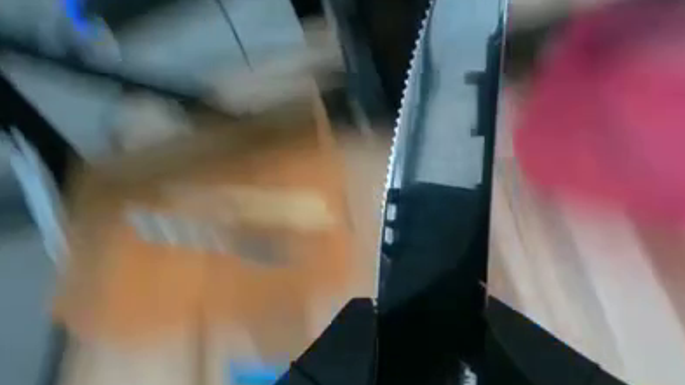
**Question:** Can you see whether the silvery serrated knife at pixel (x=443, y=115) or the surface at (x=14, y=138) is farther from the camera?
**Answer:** The more distant is the surface at (x=14, y=138).

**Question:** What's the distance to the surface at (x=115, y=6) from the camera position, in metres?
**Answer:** 0.788 m.

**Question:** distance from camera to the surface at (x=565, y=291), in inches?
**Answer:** About 16.2 in.

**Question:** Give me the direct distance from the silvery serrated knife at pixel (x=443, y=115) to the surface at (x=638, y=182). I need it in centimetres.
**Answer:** Close to 40.8 cm.

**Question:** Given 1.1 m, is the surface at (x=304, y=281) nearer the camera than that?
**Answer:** Yes.

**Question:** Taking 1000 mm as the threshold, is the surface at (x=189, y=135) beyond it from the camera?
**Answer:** No.

